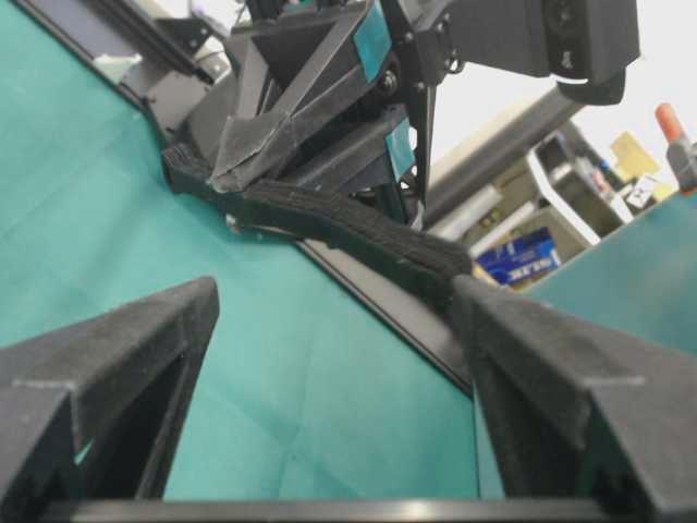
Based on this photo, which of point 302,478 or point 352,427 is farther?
point 352,427

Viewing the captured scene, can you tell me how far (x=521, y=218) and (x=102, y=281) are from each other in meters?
2.103

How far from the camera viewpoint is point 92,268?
491 millimetres

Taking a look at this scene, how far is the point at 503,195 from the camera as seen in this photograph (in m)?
2.904

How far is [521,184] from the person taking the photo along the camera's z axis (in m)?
2.881

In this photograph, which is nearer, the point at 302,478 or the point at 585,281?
the point at 302,478

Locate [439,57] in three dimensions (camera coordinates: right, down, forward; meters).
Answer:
(0.035, -0.080, 0.266)

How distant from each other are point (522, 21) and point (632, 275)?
57.8 cm

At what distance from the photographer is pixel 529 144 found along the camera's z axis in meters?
2.612

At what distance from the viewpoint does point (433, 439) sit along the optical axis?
2.286 feet

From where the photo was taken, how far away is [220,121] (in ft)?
2.163

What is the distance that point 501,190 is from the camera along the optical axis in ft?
9.612

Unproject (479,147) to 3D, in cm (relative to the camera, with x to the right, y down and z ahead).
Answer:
(50.2, -46.3, 266.3)

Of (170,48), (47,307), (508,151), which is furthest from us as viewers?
(508,151)

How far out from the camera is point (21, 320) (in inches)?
16.54

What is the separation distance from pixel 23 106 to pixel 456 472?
502 millimetres

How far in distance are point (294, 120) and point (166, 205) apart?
1.416 ft

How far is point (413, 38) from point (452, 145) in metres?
2.583

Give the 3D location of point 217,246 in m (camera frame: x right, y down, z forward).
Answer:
(-0.113, -0.021, 0.624)

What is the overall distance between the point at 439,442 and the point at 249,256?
26.2 centimetres

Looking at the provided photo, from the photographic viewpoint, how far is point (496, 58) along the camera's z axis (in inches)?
11.23

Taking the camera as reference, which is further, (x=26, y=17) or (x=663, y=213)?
(x=663, y=213)

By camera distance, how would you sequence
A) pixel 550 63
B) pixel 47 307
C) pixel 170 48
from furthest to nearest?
1. pixel 170 48
2. pixel 47 307
3. pixel 550 63
